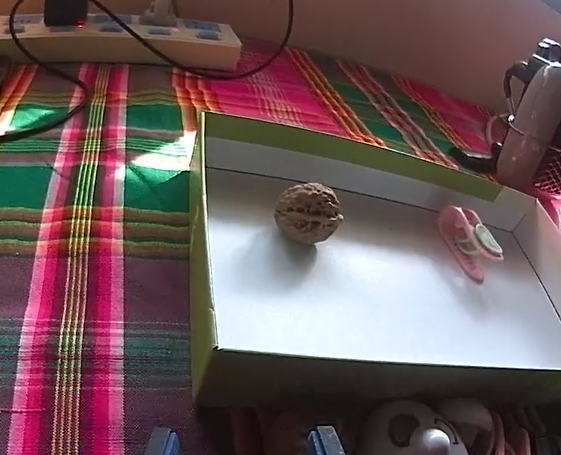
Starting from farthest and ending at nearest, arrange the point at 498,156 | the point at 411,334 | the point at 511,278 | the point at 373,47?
the point at 373,47
the point at 498,156
the point at 511,278
the point at 411,334

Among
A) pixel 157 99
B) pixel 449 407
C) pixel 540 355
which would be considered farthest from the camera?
pixel 157 99

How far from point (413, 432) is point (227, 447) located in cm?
6.4

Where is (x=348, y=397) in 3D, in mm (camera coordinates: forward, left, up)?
(151, -24, -58)

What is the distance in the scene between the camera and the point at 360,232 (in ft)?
0.818

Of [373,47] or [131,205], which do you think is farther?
[373,47]

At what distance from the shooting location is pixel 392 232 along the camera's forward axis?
26.0cm

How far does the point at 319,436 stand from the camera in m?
0.105

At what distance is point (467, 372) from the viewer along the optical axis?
0.496 ft

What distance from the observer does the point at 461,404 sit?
15.4 cm

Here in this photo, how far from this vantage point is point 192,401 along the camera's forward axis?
0.480 ft

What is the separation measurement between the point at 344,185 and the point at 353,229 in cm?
3.4

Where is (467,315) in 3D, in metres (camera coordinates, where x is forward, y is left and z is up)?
(0.228, -0.100, -0.043)

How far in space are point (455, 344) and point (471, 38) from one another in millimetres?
485

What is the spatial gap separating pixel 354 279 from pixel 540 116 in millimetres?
254

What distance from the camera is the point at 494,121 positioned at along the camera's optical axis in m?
0.555

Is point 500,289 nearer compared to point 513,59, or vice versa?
point 500,289

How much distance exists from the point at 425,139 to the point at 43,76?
1.084ft

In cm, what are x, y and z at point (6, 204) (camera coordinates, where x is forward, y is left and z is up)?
(19.2, 12.9, 1.7)

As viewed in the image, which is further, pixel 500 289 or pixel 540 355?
pixel 500 289

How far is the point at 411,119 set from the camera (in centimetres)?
43.9

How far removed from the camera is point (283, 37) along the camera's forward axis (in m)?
0.506

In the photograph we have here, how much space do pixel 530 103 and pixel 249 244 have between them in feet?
0.952
